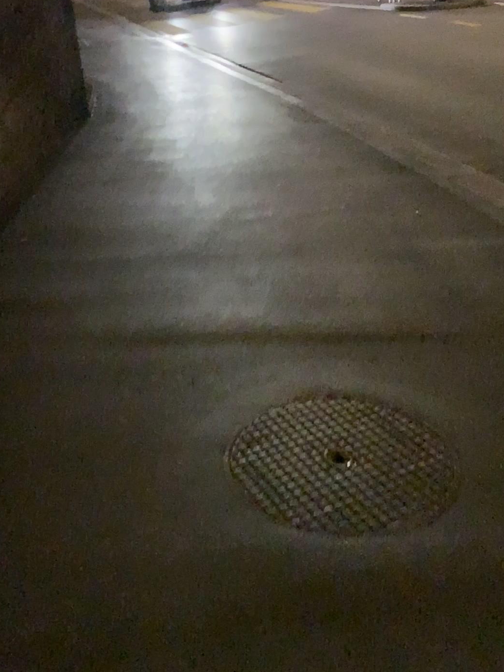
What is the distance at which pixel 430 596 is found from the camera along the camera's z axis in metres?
1.89

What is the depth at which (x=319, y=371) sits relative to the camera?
9.50 feet

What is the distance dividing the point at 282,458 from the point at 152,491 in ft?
1.37

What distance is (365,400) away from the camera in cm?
271

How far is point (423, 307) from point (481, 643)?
181 centimetres

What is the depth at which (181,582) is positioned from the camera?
1956mm

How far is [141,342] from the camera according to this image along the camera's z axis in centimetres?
314

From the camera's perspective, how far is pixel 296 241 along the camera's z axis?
4154 mm

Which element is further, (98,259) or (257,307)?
(98,259)

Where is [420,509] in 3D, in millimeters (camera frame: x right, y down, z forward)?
(469, 484, 2181)

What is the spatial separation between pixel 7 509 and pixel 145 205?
2.89 meters

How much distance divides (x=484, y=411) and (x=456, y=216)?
212cm

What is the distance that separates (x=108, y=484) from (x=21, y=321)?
1304mm

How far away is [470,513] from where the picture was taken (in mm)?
2158

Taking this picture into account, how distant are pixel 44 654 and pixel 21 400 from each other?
1.18 metres

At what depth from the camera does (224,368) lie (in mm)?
2935

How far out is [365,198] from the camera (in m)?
4.80

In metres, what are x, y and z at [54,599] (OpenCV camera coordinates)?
(-0.49, 0.66, 1.92)

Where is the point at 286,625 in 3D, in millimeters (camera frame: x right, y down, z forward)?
(79, 674, 1821)
